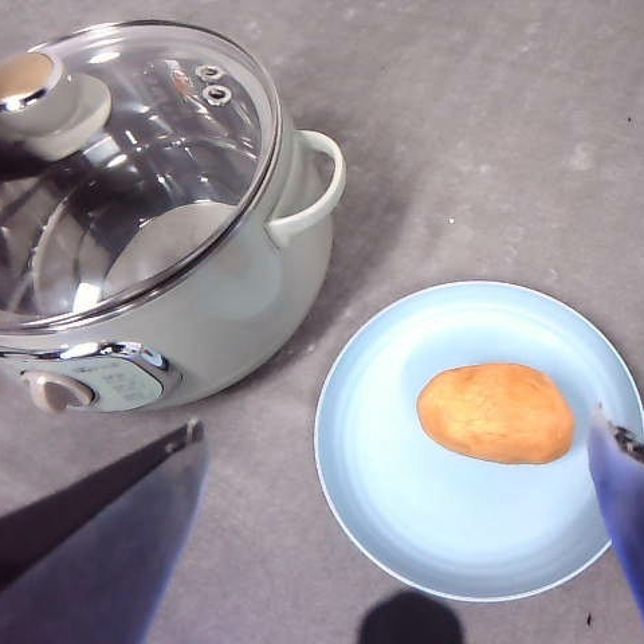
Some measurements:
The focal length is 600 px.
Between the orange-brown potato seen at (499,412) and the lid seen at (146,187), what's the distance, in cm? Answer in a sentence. The real-world distance between the orange-brown potato seen at (499,412) and the lid seen at (146,187) is approximately 32.6 centimetres.
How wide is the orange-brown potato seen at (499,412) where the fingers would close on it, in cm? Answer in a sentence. Side to side, the width of the orange-brown potato seen at (499,412) is about 5.5 centimetres.
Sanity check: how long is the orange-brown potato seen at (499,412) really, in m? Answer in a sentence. Tip to tip, the orange-brown potato seen at (499,412) measures about 0.087 metres.
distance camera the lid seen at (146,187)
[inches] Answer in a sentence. The distance from the camera to the lid seen at (146,187) is 18.6 inches.
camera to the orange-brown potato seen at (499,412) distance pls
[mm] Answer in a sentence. In this image, the depth of the orange-brown potato seen at (499,412) is roughly 333 millimetres.
